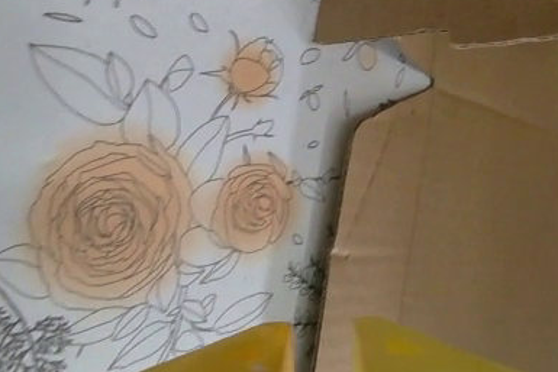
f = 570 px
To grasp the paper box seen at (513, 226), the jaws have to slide right.
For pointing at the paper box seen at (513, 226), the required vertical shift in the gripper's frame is down.
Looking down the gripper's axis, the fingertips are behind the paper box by 13.5 cm.
